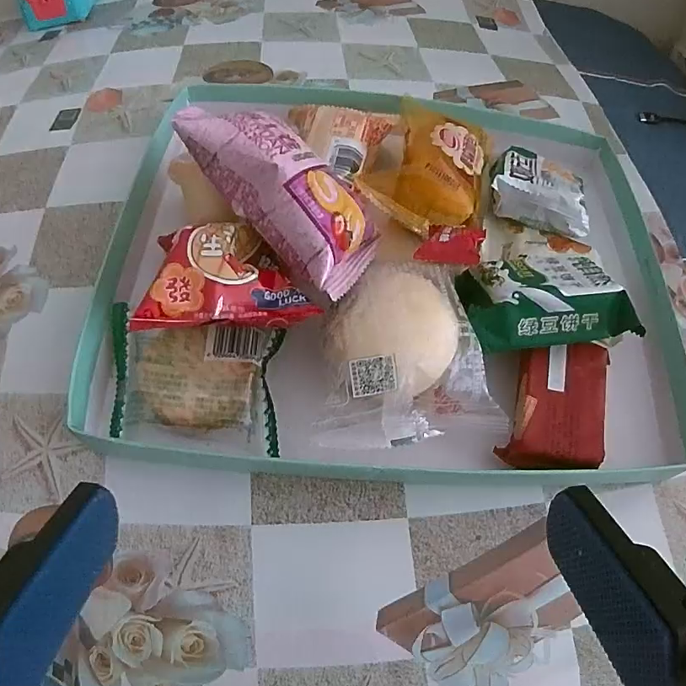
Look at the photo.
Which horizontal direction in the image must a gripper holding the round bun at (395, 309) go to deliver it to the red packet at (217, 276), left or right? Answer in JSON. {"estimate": "left"}
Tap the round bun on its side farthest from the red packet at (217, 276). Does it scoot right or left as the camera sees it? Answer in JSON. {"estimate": "left"}
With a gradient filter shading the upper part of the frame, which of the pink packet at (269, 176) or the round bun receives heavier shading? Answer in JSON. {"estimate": "the pink packet"}
